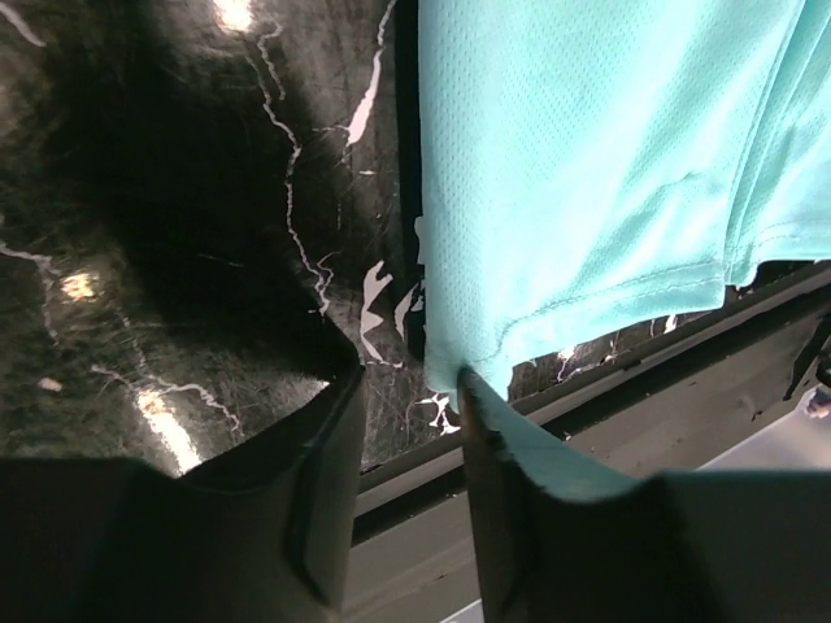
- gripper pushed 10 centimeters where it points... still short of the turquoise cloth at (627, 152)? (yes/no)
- No
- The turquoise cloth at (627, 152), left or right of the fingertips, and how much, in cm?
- Right: 6.1 centimeters
